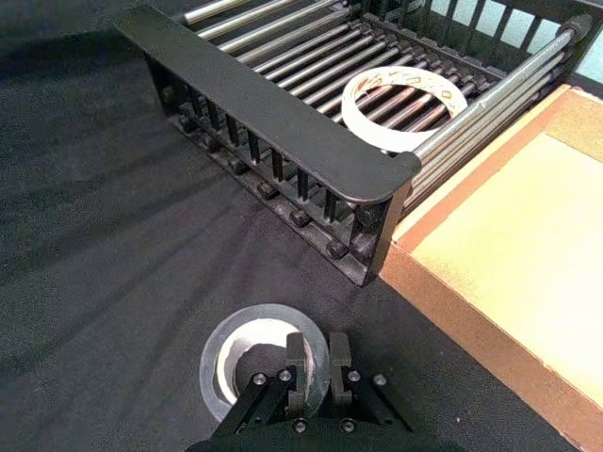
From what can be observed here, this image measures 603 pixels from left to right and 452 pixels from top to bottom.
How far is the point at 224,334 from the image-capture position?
18.8 cm

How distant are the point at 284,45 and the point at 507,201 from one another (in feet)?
0.746

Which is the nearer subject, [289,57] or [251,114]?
[251,114]

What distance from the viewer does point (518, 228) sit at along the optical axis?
0.783 ft

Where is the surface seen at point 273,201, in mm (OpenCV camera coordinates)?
(-20, -20, 250)

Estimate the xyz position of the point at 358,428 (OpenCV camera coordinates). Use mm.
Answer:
(18, 64, 119)

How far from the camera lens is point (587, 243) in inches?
9.11

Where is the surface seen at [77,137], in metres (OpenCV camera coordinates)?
(-0.182, -0.076, 0.297)

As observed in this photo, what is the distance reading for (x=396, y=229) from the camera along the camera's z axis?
0.632 ft

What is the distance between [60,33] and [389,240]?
43.2 cm

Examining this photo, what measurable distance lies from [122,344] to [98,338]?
0.048ft

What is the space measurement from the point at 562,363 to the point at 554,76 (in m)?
0.200

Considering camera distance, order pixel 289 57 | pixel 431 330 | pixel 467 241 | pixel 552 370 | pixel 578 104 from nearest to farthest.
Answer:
1. pixel 552 370
2. pixel 431 330
3. pixel 467 241
4. pixel 578 104
5. pixel 289 57

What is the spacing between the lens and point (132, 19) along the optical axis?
8.97 inches

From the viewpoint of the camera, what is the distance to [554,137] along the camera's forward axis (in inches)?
11.43

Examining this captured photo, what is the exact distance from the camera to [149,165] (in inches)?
10.90

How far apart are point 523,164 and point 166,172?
26.4 centimetres

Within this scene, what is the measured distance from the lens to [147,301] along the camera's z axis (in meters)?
0.211

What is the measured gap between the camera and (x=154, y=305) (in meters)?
0.210

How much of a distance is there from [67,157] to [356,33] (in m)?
0.285

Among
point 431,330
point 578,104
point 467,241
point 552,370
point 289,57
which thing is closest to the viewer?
point 552,370

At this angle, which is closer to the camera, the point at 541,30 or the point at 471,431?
the point at 471,431

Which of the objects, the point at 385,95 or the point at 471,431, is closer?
the point at 471,431
